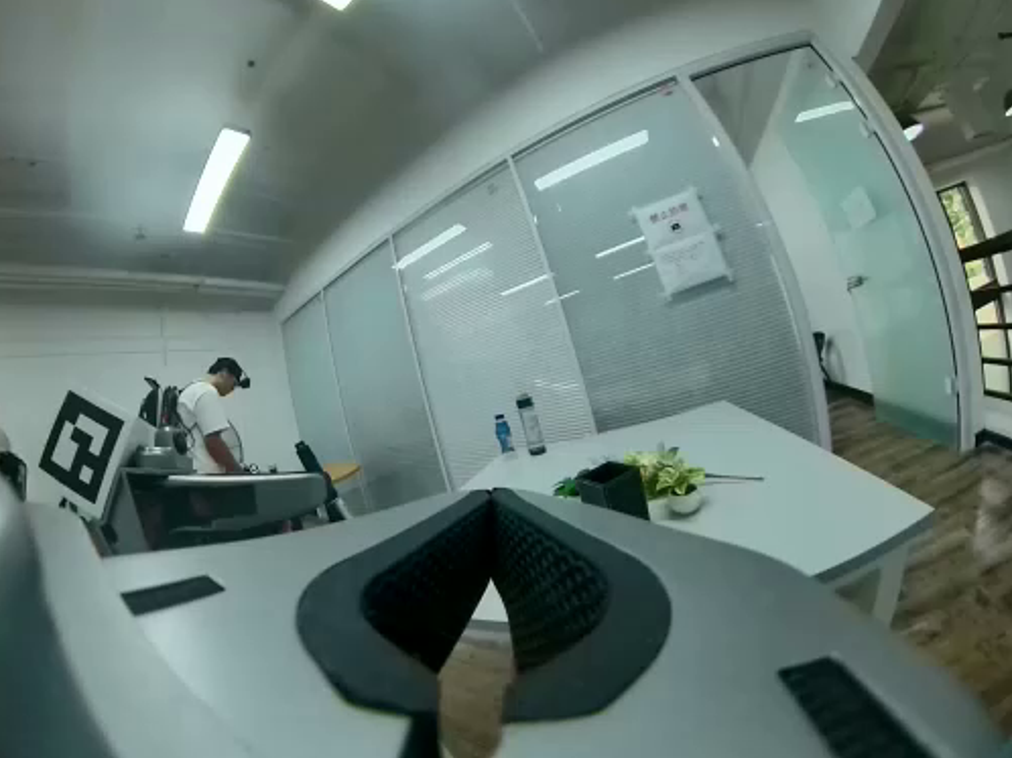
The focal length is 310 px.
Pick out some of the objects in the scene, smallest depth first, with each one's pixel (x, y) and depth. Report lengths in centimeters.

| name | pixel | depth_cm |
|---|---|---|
| black box | [610, 484] | 47.9 |
| green potted plant | [667, 476] | 50.1 |
| clear bottle | [533, 431] | 124.7 |
| white paper sign | [681, 242] | 131.9 |

